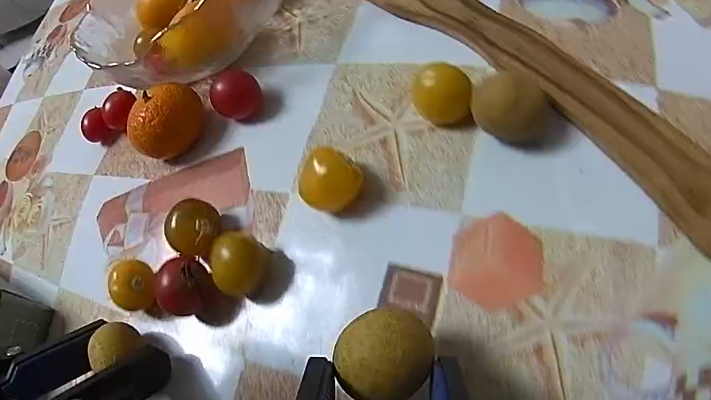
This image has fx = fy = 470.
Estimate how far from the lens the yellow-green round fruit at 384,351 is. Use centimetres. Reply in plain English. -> The yellow-green round fruit at 384,351 is at a depth of 11.3 centimetres.
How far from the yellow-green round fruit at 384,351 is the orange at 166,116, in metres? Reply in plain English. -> The Euclidean distance from the orange at 166,116 to the yellow-green round fruit at 384,351 measures 0.141 metres.
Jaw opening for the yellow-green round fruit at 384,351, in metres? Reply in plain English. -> To fit around the yellow-green round fruit at 384,351, the fingers should spread 0.026 metres.
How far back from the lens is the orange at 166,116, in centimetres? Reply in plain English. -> The orange at 166,116 sits 17.8 centimetres from the camera.
